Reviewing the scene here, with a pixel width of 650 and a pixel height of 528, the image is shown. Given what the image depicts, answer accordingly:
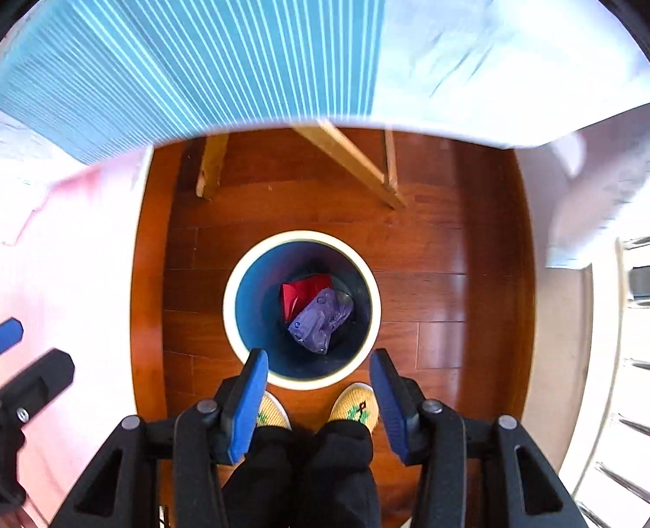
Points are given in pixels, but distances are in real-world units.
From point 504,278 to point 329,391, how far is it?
554 millimetres

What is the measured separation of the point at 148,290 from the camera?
0.467m

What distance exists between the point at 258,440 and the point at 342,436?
7.15 inches

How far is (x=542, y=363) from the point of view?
17.80 inches

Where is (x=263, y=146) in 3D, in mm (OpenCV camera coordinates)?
(-169, -334, 687)

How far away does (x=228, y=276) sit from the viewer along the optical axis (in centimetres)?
65.0

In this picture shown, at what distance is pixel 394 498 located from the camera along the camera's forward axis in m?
0.554

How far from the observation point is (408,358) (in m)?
0.598

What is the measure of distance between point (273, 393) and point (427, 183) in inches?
26.52

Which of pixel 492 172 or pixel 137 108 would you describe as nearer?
pixel 137 108

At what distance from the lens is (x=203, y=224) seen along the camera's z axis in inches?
26.28

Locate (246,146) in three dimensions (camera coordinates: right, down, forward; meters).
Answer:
(-0.220, -0.341, 0.690)

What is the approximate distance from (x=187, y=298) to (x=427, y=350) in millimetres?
637

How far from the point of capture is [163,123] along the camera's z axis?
4.52 inches

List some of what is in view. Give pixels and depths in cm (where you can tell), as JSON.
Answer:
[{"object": "teal striped cloth", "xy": [187, 63]}, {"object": "purple plastic bag", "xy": [318, 325], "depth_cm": 54.0}, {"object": "round bin", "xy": [230, 308], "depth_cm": 39.0}, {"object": "red wrapper", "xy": [302, 292], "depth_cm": 57.2}]

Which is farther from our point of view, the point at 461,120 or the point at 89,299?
the point at 89,299

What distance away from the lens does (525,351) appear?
1.742 ft

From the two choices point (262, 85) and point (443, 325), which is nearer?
point (262, 85)
